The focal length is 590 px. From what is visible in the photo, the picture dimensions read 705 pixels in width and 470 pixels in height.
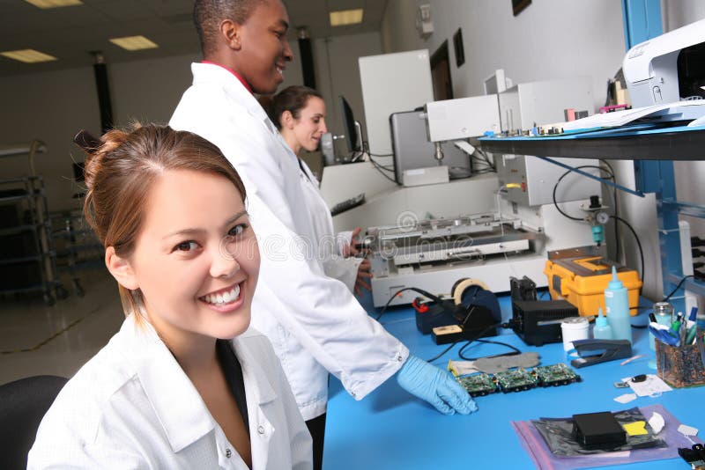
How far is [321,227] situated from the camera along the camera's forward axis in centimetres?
189

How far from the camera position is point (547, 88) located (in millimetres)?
1801

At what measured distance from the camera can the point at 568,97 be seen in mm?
1790

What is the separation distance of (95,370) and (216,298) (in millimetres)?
168

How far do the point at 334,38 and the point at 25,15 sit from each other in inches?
178

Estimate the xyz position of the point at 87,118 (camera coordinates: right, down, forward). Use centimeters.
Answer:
(-429, -189, 948)

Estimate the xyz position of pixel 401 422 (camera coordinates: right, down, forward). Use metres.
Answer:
(0.10, 0.37, 1.14)

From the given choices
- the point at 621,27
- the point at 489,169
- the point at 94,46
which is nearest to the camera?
the point at 621,27

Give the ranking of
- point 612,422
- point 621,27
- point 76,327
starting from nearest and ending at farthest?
1. point 612,422
2. point 621,27
3. point 76,327

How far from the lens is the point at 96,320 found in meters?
5.16

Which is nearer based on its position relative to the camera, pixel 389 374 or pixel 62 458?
pixel 62 458

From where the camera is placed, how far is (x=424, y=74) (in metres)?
3.51

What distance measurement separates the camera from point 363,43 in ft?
31.0

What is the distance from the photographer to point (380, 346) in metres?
1.19

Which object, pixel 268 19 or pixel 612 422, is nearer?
pixel 612 422

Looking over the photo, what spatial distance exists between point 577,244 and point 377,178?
1.52m

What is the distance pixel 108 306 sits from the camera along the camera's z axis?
226 inches

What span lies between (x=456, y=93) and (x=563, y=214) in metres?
2.87

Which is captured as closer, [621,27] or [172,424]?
[172,424]

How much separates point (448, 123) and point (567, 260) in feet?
2.05

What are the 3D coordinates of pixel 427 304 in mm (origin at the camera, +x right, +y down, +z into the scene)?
(222, 206, 1725)

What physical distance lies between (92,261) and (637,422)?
8.38 metres

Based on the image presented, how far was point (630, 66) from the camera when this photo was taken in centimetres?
109
